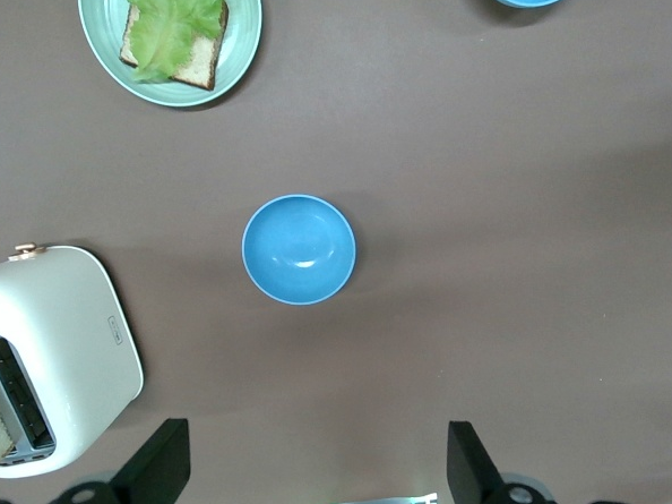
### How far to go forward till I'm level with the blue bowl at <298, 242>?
Approximately 0.400 meters.

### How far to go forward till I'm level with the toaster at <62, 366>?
Approximately 0.286 meters.

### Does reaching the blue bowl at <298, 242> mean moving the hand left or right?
Left, judging by the image.

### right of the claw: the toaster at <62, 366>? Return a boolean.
false

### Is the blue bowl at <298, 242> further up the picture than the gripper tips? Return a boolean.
True.

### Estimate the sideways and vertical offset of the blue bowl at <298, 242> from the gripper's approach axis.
It's 0.055 meters to the left and 0.054 meters up in the gripper's frame.

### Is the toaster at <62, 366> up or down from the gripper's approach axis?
To aim directly at the toaster at <62, 366>, the end effector must shift, in its own frame, down.

